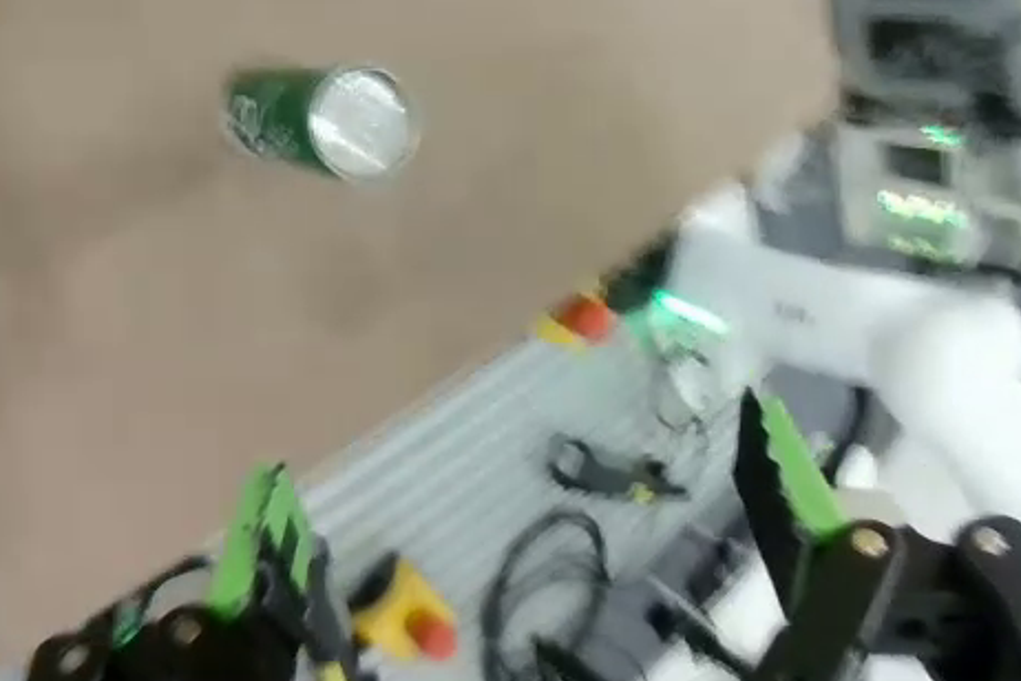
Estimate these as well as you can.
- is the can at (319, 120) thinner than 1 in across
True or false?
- False.
